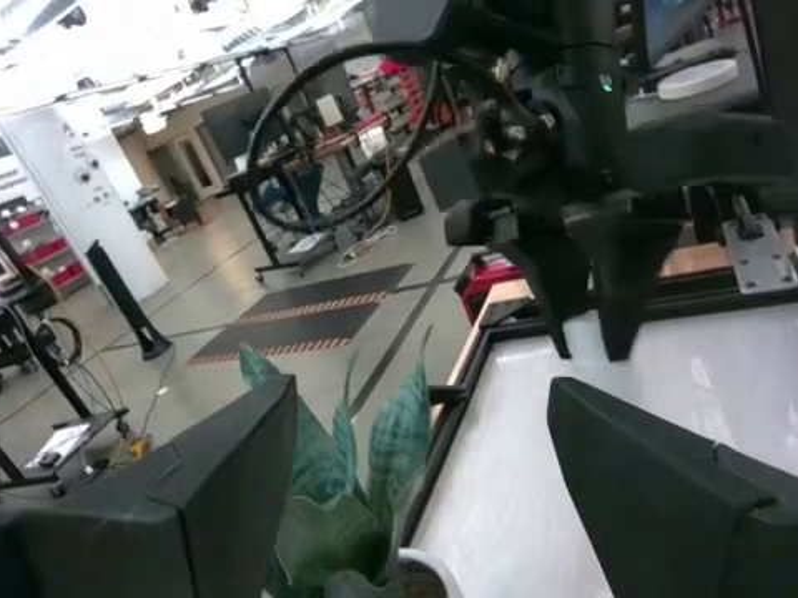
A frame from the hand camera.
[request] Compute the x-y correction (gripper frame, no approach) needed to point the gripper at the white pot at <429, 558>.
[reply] Right: 2.3cm and down: 21.9cm.
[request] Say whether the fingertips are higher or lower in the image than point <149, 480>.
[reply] Higher.
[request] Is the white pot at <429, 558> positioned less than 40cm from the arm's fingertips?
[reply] Yes.
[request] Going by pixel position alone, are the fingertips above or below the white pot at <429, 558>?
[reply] Above.
